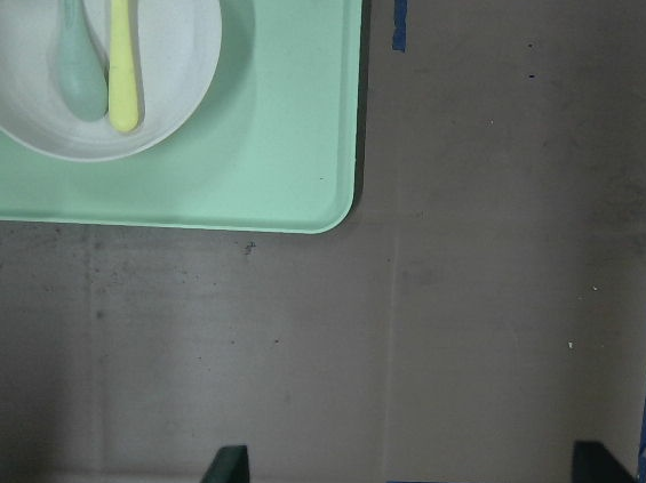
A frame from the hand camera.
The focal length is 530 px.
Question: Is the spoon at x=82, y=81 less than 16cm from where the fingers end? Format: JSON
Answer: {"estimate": false}

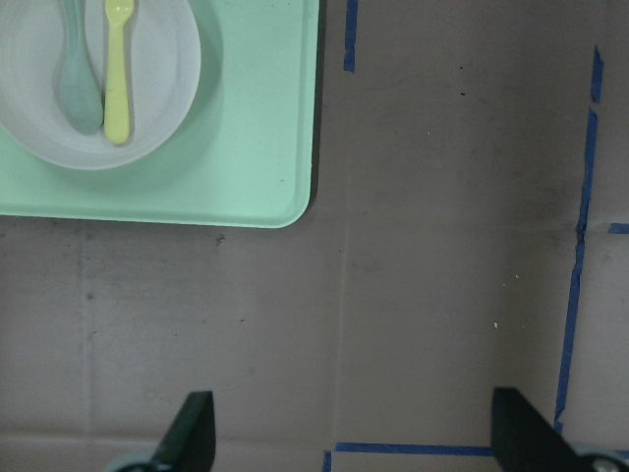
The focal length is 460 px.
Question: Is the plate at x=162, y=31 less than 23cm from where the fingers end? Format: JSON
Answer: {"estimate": false}

